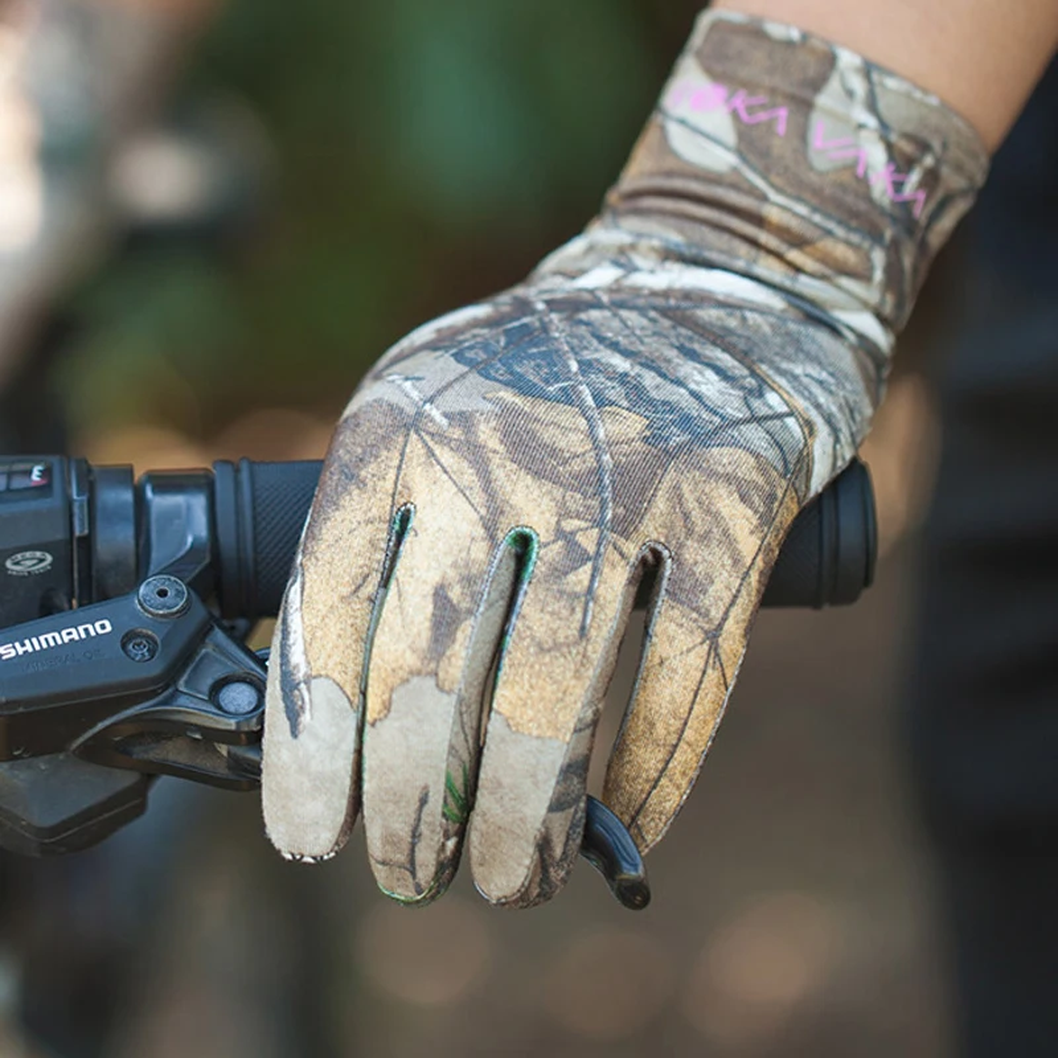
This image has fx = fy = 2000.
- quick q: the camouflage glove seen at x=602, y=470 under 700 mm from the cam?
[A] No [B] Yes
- B
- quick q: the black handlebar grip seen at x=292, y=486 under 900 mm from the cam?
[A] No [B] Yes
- B
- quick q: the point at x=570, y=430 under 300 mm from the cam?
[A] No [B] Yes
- A
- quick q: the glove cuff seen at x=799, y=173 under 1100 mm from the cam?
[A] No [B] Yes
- B
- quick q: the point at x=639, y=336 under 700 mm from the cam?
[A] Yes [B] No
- A
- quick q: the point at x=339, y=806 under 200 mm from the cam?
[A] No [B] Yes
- A
